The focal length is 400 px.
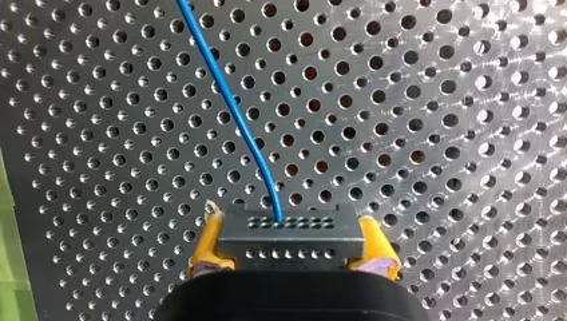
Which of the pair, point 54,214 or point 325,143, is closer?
point 325,143

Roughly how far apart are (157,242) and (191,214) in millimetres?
36

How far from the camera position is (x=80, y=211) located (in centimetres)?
29.8

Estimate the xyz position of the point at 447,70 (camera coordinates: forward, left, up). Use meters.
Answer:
(0.239, -0.096, 0.060)

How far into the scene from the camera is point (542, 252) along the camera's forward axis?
0.847 ft

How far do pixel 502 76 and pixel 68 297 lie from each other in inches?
13.53

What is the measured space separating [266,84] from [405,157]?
0.326ft

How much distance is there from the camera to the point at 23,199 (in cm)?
30.3

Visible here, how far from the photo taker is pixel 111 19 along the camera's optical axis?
0.860ft

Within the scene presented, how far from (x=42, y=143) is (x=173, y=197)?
0.339 ft

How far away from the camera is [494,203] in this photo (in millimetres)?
253

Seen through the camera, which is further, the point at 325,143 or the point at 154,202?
the point at 154,202

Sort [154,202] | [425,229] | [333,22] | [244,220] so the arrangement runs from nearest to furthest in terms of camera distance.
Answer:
1. [244,220]
2. [333,22]
3. [425,229]
4. [154,202]

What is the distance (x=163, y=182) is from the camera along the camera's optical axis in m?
0.283

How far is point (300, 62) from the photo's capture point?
250mm

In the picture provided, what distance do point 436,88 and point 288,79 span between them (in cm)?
9.0

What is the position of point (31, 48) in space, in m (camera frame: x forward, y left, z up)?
(0.275, 0.173, 0.084)

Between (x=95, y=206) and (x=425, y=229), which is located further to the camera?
(x=95, y=206)

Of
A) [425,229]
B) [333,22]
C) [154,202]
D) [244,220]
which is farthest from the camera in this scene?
[154,202]

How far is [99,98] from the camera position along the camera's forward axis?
0.276 m

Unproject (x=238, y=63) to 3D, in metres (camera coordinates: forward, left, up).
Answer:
(0.256, 0.030, 0.069)

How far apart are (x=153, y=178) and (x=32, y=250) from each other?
0.395ft

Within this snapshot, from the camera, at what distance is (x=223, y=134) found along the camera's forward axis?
0.269 m
